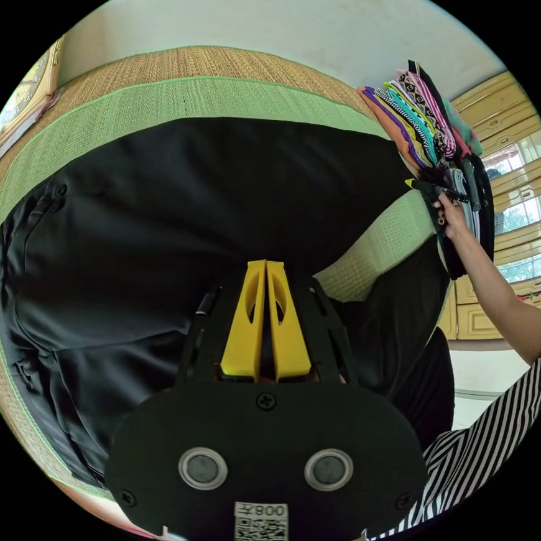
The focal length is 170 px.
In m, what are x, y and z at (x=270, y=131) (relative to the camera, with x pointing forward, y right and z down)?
(0.213, 0.001, -0.206)

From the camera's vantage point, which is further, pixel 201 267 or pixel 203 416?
pixel 201 267

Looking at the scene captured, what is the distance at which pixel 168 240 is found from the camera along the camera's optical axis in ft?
0.47

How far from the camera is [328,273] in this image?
211 mm

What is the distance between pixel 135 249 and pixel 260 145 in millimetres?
199

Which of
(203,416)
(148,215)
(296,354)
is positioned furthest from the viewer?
(148,215)

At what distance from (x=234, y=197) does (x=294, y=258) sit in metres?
0.09

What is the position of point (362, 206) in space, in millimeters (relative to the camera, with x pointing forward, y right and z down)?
(258, 153, -106)

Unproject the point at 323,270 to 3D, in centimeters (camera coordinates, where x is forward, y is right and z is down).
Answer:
(20.9, 6.4, 0.0)

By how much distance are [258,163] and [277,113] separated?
15.7cm

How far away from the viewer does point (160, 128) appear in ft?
0.49

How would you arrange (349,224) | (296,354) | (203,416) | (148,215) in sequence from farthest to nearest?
(349,224), (148,215), (296,354), (203,416)

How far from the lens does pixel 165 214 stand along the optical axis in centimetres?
14.7

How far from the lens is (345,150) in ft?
0.89

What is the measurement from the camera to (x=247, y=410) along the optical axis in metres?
0.04

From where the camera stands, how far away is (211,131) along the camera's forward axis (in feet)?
0.58

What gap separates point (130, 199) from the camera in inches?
5.28

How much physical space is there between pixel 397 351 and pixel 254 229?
0.30 metres

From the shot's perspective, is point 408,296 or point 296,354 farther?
point 408,296

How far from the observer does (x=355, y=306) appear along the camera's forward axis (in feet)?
0.70

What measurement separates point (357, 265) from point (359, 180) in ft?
0.53

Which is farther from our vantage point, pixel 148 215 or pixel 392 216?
pixel 392 216

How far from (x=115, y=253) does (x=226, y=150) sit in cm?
16.9
